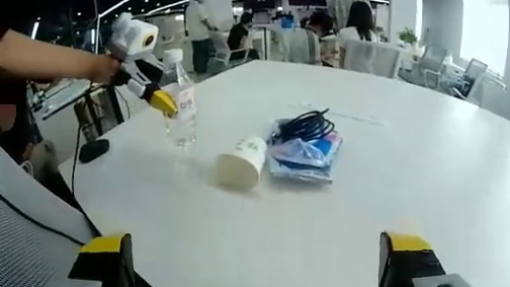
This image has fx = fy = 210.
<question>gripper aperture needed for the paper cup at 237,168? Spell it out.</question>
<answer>Seven centimetres.</answer>
